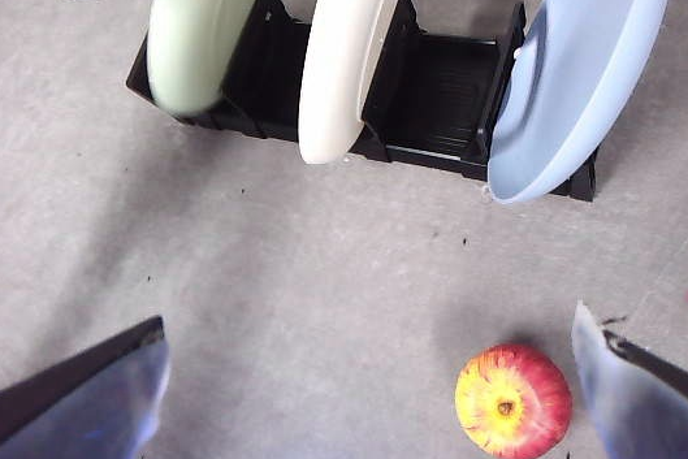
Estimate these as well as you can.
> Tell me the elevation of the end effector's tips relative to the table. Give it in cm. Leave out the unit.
31.0
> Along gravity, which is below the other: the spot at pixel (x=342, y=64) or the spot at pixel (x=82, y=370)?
spot at pixel (x=342, y=64)
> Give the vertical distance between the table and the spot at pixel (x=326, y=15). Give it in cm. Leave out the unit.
18.6
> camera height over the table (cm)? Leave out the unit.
43.8
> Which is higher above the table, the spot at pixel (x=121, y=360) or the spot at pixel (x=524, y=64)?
spot at pixel (x=121, y=360)
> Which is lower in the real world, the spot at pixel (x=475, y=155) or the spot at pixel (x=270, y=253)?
spot at pixel (x=270, y=253)
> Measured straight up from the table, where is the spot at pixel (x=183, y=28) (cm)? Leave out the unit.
15.5
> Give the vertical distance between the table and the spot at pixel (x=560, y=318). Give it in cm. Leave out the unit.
0.0
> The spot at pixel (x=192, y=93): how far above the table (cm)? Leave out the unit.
10.6
